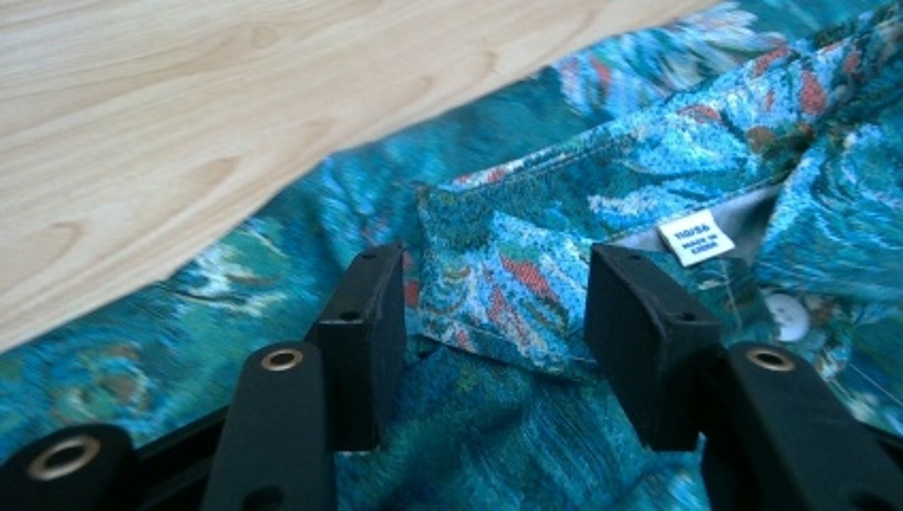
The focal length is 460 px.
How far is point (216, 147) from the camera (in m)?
0.16
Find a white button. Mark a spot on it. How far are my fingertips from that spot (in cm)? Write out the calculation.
Where the fingertips would meet: at (491, 286), depth: about 11.4 cm
White button: at (789, 311), depth: about 10.9 cm
Ahead = object depth - fingertip depth = 10.9 - 11.4 = -0.5 cm
Right of the fingertips: about 7.1 cm
Down from the fingertips: about 0.6 cm
Distance = sqrt(ahead^2 + right^2 + down^2) = sqrt((-0.5)^2 + 7.1^2 + 0.6^2) = 7.1 cm
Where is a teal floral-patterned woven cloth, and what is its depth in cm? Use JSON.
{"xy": [735, 103], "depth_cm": 13.7}
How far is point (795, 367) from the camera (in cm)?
6.3
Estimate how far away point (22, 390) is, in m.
0.10
